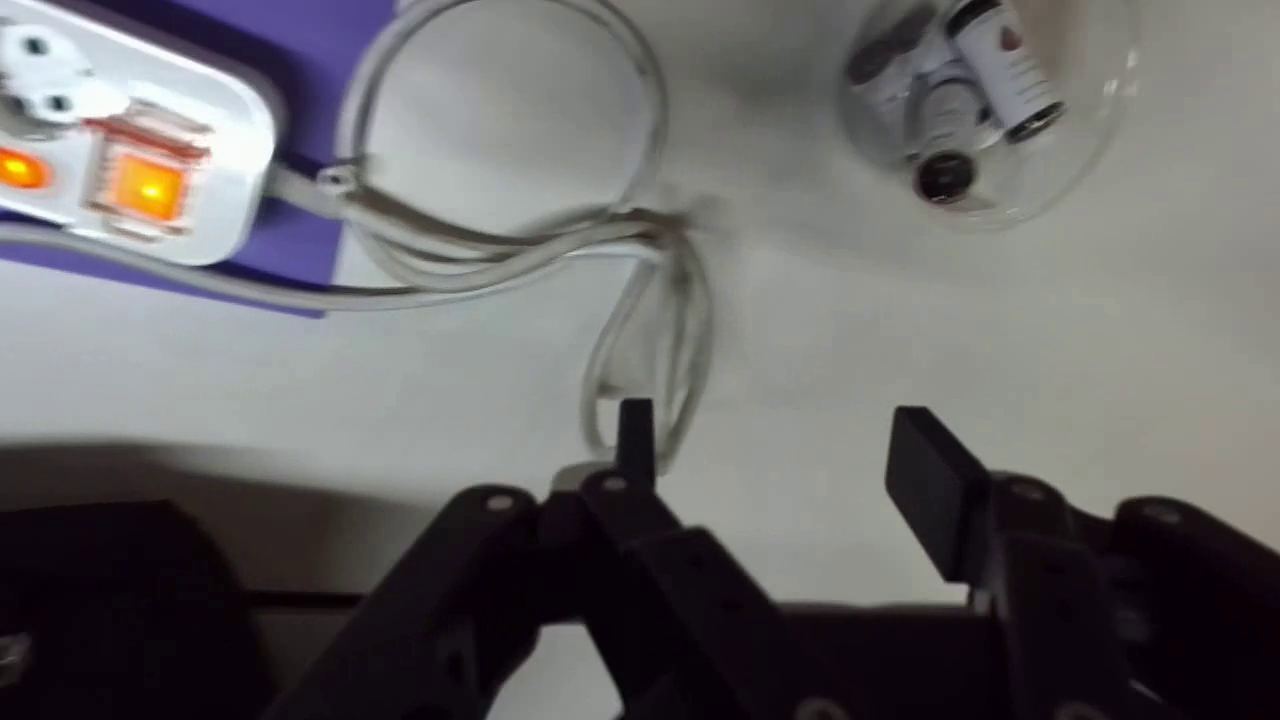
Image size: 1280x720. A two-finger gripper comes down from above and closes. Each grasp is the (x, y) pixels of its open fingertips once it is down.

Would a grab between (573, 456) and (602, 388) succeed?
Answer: No

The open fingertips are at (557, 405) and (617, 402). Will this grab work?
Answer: Yes

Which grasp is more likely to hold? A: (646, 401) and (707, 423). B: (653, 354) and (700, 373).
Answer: A

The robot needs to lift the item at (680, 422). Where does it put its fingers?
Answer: [[655, 402], [700, 419]]

